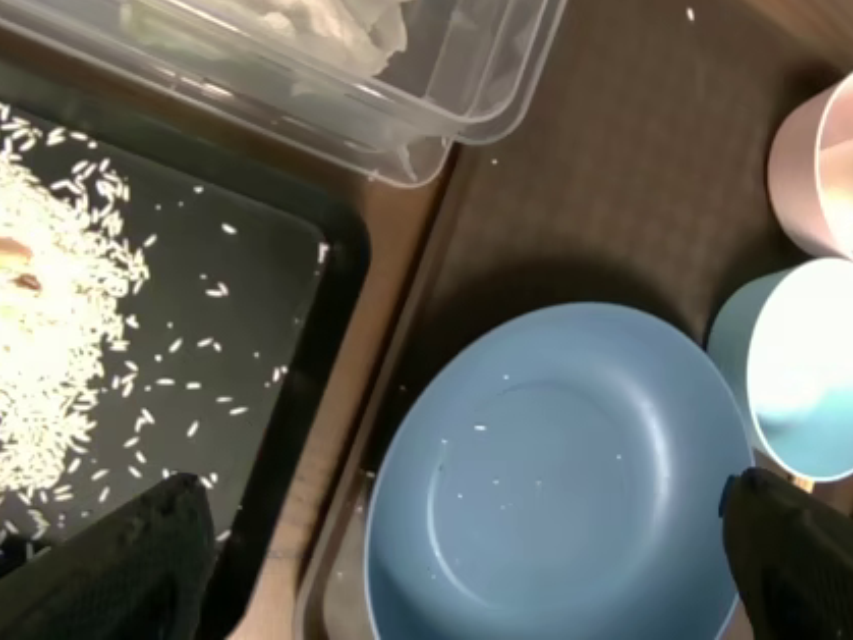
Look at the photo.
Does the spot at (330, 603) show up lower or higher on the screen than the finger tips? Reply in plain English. The spot at (330, 603) is lower in the shot.
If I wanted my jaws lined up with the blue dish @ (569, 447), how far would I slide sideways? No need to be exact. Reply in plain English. Lining my fingers up with the blue dish @ (569, 447) takes a sideways move of 55 millimetres right.
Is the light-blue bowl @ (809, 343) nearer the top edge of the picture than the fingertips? Yes.
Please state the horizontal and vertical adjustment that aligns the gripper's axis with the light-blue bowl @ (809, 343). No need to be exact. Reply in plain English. The sideways and vertical offset from the gripper's axis to the light-blue bowl @ (809, 343) is 207 millimetres right and 138 millimetres down.
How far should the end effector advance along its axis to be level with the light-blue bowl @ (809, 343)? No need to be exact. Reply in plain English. In the pointing direction, the distance still to close between the jaws and the light-blue bowl @ (809, 343) is 266 millimetres.
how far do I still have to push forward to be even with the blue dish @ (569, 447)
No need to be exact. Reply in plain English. Depth-wise, along the approach, the blue dish @ (569, 447) lies in front of the fingers by 195 millimetres.
